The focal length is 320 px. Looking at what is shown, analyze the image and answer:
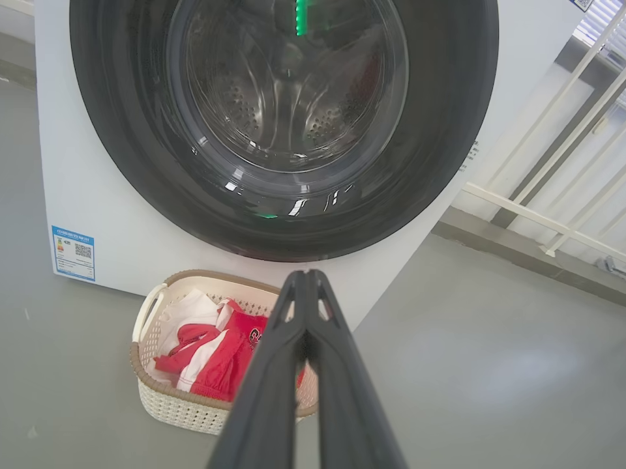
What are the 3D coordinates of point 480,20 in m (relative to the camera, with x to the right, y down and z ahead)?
(0.167, -0.212, 0.308)

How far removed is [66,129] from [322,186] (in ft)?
1.127

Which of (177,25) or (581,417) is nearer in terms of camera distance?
(177,25)

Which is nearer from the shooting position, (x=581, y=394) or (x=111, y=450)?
(x=111, y=450)

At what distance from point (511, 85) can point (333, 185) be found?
252mm

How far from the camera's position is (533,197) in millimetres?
1499

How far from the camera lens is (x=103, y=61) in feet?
1.042

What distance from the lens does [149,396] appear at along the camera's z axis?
0.372m

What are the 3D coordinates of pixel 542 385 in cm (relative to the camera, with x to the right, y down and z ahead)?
(59.9, 39.5, 83.6)

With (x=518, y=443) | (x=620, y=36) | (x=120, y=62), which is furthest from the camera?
(x=620, y=36)

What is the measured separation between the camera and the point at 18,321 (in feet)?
1.551

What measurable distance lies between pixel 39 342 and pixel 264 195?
405 mm

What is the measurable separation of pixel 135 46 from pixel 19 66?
3.199ft

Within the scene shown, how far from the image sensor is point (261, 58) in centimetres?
39.1

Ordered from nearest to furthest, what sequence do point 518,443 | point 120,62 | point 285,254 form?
point 120,62, point 285,254, point 518,443

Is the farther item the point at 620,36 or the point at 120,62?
the point at 620,36

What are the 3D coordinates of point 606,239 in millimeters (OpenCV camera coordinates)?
(1470, 25, 1581)

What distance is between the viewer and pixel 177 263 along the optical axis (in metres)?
0.528

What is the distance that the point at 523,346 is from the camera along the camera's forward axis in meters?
0.947

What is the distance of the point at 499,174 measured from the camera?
1.430 metres

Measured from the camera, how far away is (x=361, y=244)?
45.7 centimetres

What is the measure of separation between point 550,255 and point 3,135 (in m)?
2.127

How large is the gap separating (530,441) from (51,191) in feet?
3.281
